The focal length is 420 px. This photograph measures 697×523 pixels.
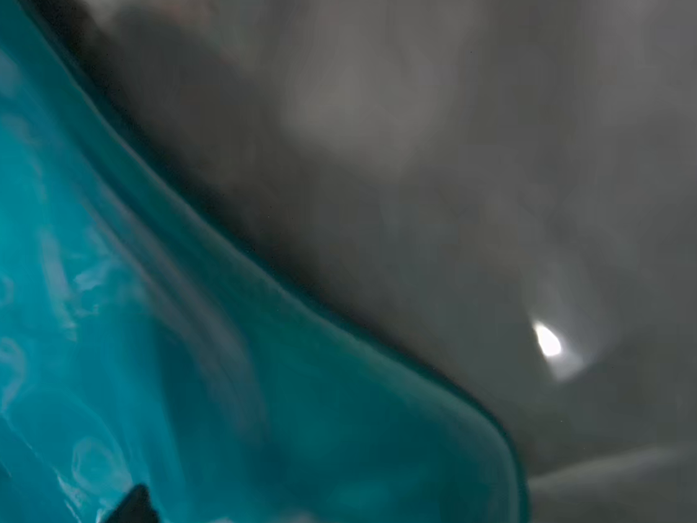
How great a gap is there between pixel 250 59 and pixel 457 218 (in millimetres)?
33

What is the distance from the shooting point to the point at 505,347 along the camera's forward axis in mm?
67

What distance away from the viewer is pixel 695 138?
0.155ft

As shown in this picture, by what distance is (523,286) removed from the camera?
6.0 cm

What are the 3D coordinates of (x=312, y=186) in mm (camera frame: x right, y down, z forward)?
(-6, -10, 62)

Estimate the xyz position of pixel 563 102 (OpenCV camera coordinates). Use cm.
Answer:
(2.2, -1.5, 4.8)

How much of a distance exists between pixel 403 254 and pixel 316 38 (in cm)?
3.0

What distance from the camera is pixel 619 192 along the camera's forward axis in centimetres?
5.1

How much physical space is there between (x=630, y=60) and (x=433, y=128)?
0.060ft

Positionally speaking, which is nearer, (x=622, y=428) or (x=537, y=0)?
(x=537, y=0)

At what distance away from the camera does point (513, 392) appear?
71 mm

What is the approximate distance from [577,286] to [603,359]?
0.037ft

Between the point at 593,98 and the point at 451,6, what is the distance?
0.02 meters

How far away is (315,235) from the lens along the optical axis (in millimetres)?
67

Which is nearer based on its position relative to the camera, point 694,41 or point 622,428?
point 694,41

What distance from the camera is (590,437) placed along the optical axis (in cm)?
6.9

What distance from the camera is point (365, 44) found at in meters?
0.05

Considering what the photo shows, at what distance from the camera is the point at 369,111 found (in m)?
0.05

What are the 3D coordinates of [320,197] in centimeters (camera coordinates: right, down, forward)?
(-0.5, -0.9, 6.2)
